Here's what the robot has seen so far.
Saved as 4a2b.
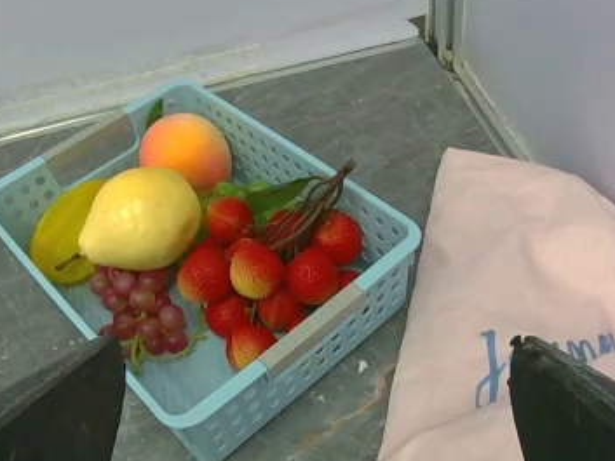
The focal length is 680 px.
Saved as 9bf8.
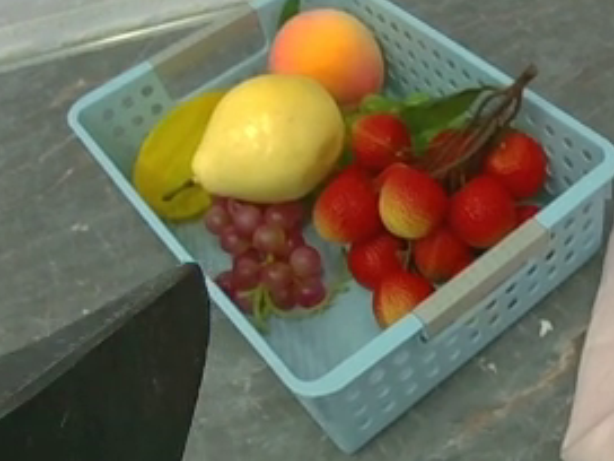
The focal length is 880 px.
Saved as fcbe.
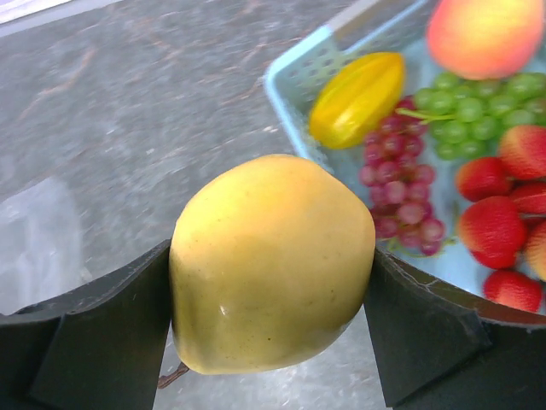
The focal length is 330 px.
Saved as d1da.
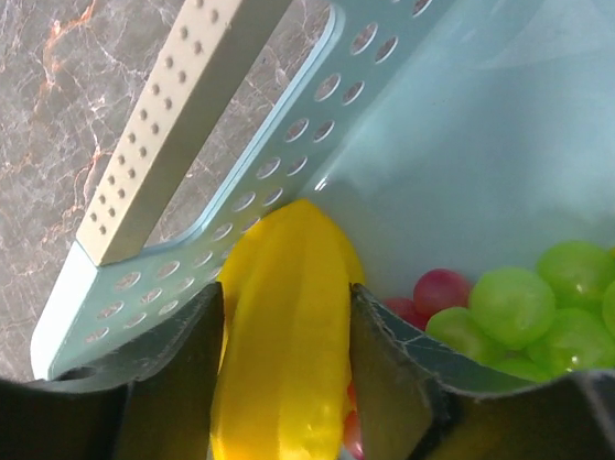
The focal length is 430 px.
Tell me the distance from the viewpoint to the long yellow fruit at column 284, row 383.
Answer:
roughly 11.4 centimeters
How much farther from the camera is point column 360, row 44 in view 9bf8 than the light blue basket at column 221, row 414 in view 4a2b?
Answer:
18.1 centimeters
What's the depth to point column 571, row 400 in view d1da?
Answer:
roughly 3.7 centimeters
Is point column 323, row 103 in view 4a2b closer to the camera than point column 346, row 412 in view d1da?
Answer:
no
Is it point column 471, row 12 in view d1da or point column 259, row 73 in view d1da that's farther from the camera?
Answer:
point column 259, row 73 in view d1da
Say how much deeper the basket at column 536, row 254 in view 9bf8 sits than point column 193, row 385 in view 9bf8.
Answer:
roughly 30.5 centimeters
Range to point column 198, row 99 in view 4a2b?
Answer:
roughly 60.5 centimeters
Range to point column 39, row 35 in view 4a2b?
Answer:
roughly 71.2 centimeters
